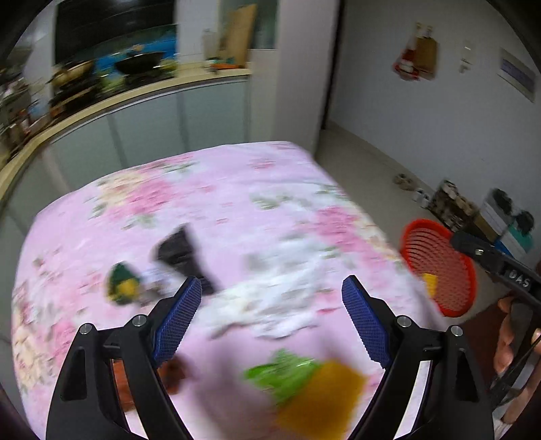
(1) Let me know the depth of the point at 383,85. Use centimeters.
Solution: Around 145.4 centimeters.
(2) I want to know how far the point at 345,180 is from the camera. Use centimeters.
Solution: The point at 345,180 sits about 156.0 centimeters away.
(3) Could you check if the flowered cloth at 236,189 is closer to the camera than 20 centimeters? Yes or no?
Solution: No
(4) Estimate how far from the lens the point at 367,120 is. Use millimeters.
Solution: Roughly 1834 millimeters from the viewpoint.
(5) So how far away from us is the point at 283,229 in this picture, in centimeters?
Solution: I'd estimate 27.5 centimeters.
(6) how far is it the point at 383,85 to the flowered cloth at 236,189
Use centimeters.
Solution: Close to 206.4 centimeters.
